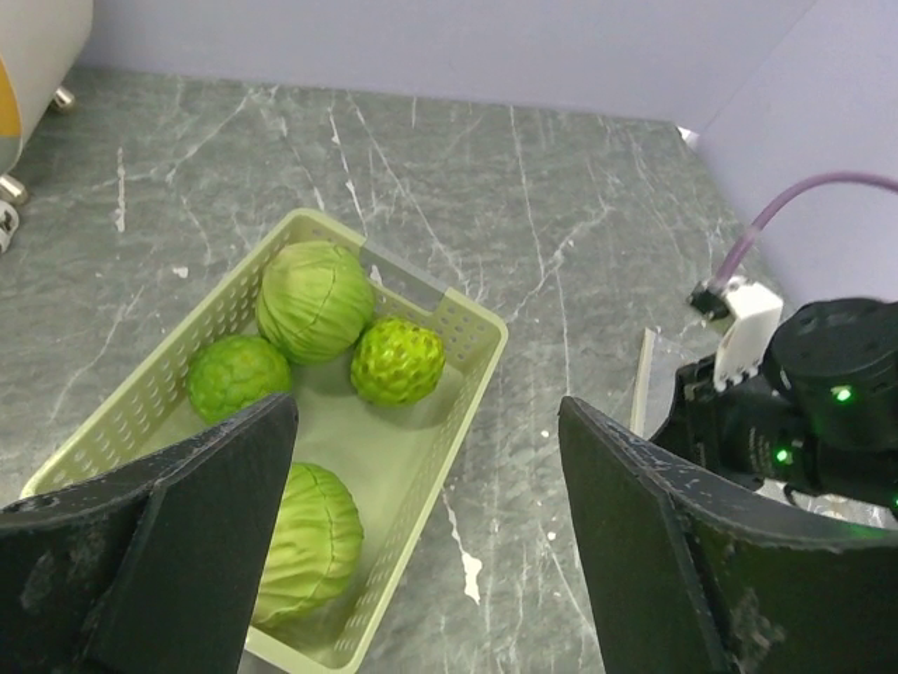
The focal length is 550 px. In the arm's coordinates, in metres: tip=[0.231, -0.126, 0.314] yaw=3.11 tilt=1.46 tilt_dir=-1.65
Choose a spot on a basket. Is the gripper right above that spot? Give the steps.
Basket: pixel (126, 414)
Spot straight below the gripper: (322, 563)
Error right in the image ≈ -0.134 m
Error up in the image ≈ 0.086 m
Image right, in the arm's axes = (cos(yaw), sin(yaw)) = (cos(3.11), sin(3.11)) = (-1.000, 0.032)
Image up, in the arm's axes = (-sin(yaw), cos(yaw)) = (-0.032, -1.000)
Move = error right × image right + error up × image up = -0.134 × (-1.000, 0.032) + 0.086 × (-0.032, -1.000) = (0.131, -0.090) m
New position = tip + move = (0.231, -0.126) + (0.131, -0.090) = (0.362, -0.216) m
Distance to move = √(0.131² + (-0.090)²) = 0.159 m
Lined up (within 0.02 m)? 0.159 ≥ 0.02, so no
